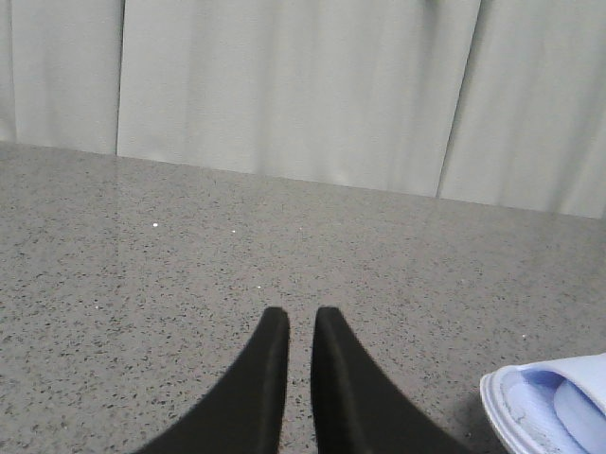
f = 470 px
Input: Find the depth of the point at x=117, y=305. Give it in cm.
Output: 31.4 centimeters
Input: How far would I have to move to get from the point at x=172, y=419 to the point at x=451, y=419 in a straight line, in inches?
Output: 6.1 inches
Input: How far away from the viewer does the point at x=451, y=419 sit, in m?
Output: 0.269 meters
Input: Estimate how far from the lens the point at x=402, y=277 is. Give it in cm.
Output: 41.7 centimeters
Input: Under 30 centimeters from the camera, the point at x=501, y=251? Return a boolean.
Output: false
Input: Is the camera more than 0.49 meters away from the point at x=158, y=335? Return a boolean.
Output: false
